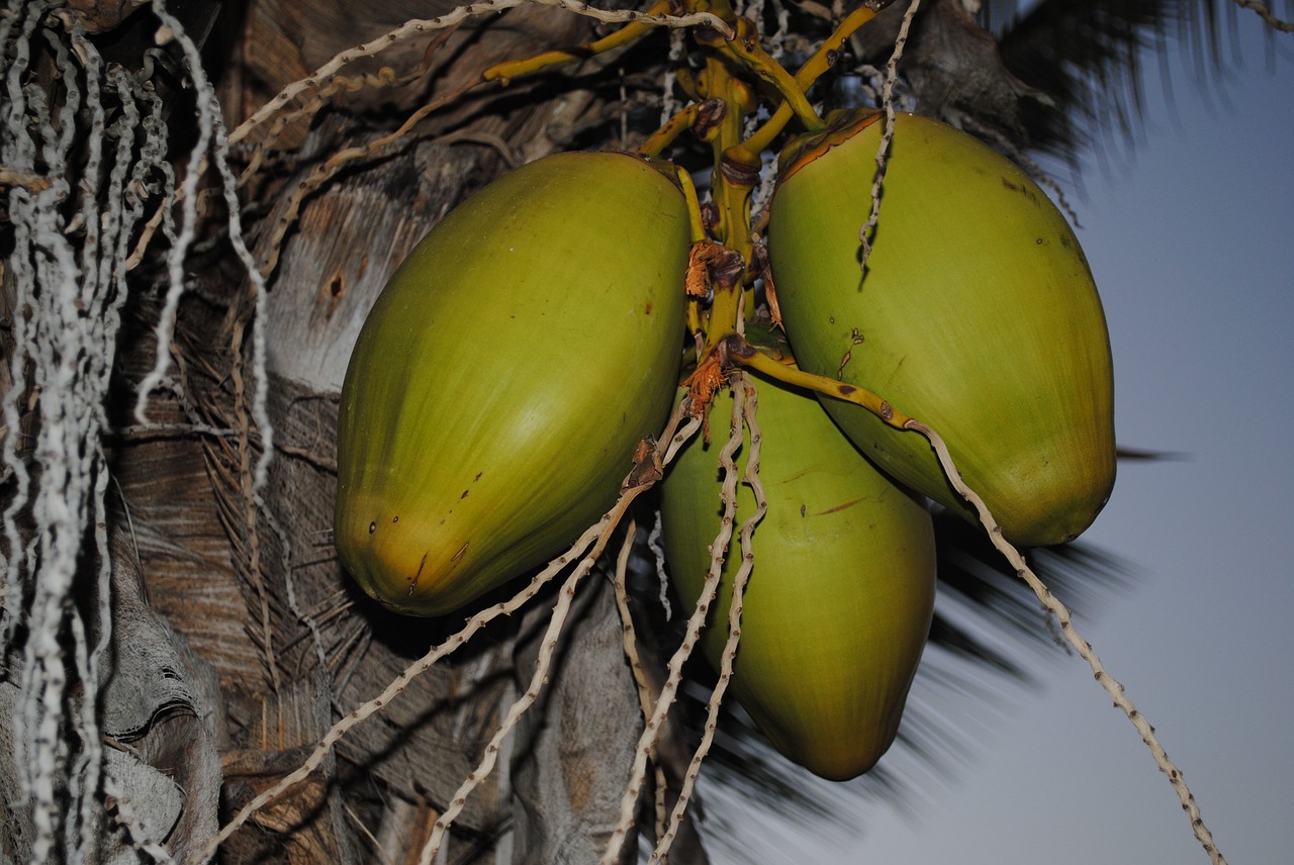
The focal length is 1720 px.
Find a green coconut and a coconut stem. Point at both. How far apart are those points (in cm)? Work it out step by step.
Green coconut: pixel (509, 378), depth ≈ 77.5 cm
Coconut stem: pixel (812, 382), depth ≈ 83.4 cm
Gap in the image plane ≈ 14.2 cm
Depth gap = 83.4 - 77.5 = 5.9 cm
Distance = √(gap in the image plane² + depth gap²) = √(14.2² + 5.9²) = 15.4 cm
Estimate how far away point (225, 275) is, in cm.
104.8
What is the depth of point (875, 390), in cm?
81.5
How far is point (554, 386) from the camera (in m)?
0.78
